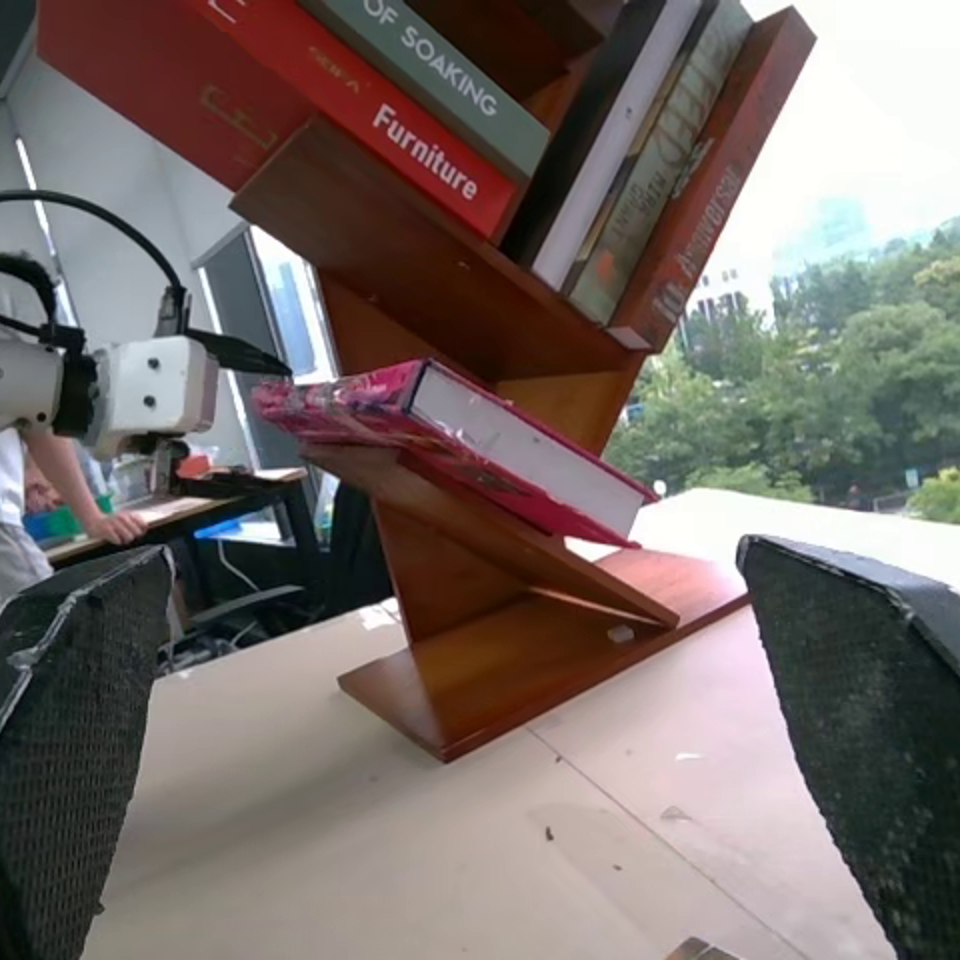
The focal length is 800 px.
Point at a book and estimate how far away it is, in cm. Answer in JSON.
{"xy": [463, 439], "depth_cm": 35.5}
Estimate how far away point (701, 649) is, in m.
0.47
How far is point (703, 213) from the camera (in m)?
0.45
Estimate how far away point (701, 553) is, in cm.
60.8
